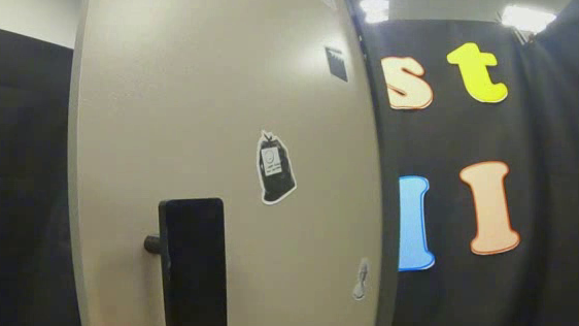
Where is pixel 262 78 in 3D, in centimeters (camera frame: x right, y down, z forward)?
(-1.5, -6.3, 21.2)

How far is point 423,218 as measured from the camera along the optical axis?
31.63 inches

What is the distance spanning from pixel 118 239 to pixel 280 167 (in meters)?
0.118

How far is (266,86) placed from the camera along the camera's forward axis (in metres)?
0.214

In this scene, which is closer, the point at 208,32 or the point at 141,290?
the point at 141,290

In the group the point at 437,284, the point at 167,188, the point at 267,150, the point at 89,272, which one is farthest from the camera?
the point at 437,284

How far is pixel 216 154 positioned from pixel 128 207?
61mm

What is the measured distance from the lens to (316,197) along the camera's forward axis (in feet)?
0.800

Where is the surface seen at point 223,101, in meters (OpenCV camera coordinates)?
(-0.036, -0.040, 0.182)

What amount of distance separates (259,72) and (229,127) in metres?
0.054

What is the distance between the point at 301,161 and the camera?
233 millimetres

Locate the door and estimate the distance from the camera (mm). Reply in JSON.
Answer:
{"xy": [219, 136], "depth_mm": 178}

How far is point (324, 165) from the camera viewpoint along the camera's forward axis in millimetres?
258

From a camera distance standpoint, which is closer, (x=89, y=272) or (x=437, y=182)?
(x=89, y=272)

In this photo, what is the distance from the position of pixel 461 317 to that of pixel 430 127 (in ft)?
1.903

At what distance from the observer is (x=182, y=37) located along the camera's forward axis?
0.546ft

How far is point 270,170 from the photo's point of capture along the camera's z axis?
20.6 cm

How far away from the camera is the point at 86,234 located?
0.108m
